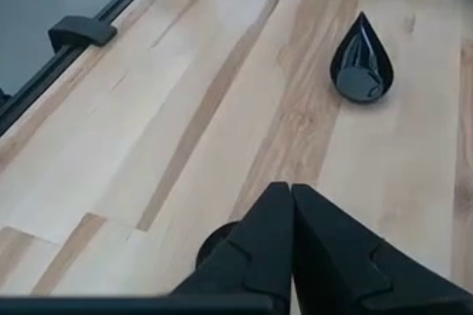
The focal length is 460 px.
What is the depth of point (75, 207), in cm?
30.0
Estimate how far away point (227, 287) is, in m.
0.060
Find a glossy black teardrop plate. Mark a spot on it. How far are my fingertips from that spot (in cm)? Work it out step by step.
Where the fingertips would meet: pixel (291, 201), depth ~ 10.9 cm
Glossy black teardrop plate: pixel (361, 63), depth ~ 38.0 cm
Forward = object depth - fingertip depth = 38.0 - 10.9 = 27.1 cm
Right of the fingertips ~ 8.4 cm
Down from the fingertips ~ -6.7 cm
Straight-line distance = sqrt(forward**2 + right**2 + down**2) = sqrt(27.1**2 + 8.4**2 + (-6.7)**2) = 29.2 cm
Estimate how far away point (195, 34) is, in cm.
43.6
